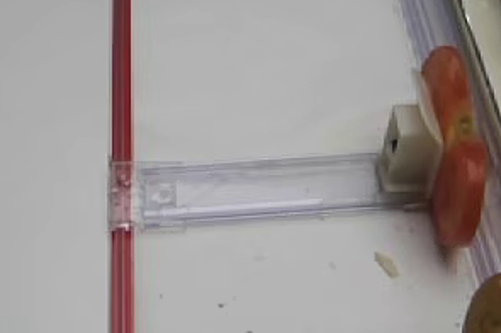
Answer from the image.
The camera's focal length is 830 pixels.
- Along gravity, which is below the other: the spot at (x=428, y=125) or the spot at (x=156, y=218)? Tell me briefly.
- It's the spot at (x=156, y=218).
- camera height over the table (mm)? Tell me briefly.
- The camera is at 327 mm.
